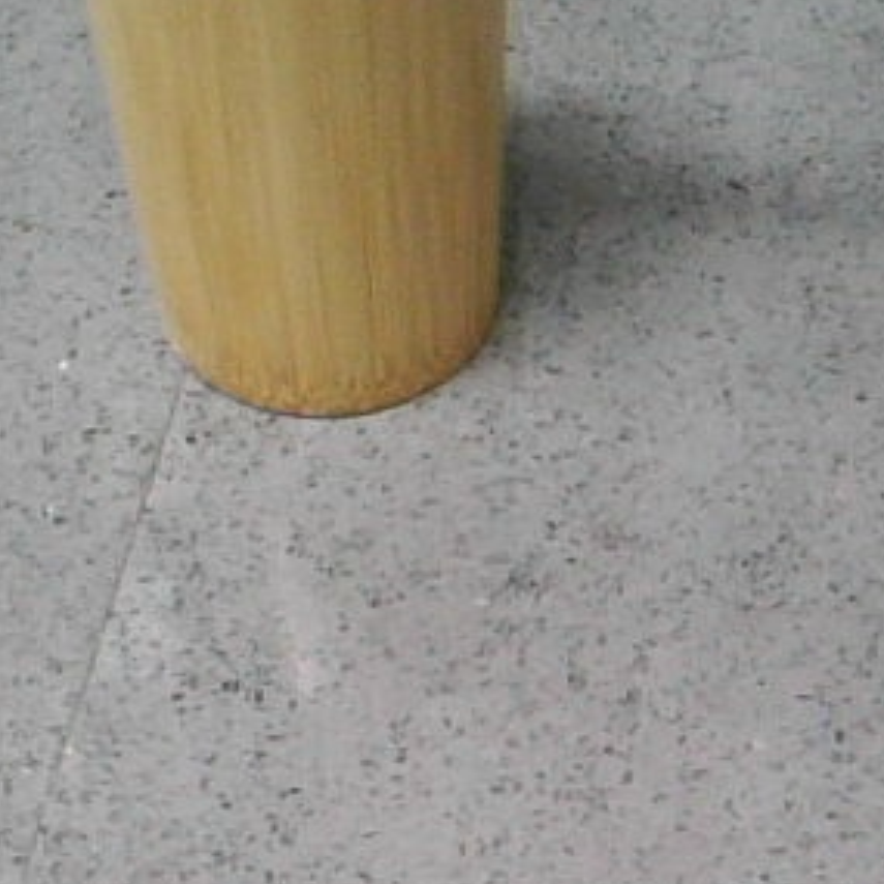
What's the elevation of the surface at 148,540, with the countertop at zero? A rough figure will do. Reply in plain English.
Its height is 0 cm.
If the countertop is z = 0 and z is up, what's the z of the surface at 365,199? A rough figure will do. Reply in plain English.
It's 6 cm up.
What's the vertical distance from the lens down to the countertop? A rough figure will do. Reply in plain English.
It's 26 cm up.
